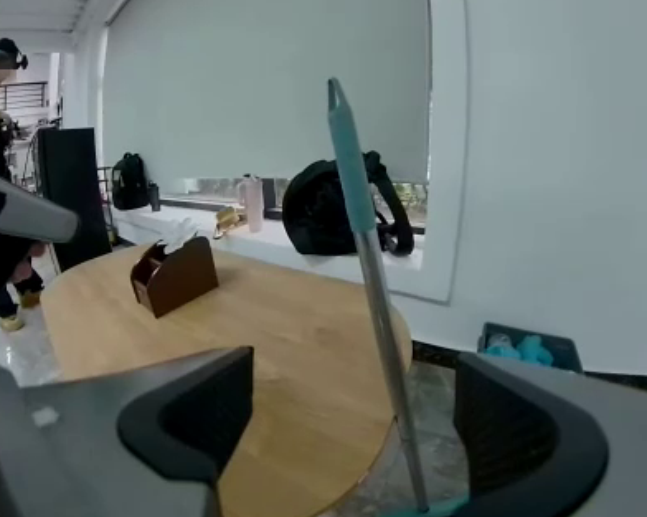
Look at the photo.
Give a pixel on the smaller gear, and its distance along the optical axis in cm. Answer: I can't see the smaller gear here.
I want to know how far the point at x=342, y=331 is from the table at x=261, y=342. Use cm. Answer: 12.9 cm.
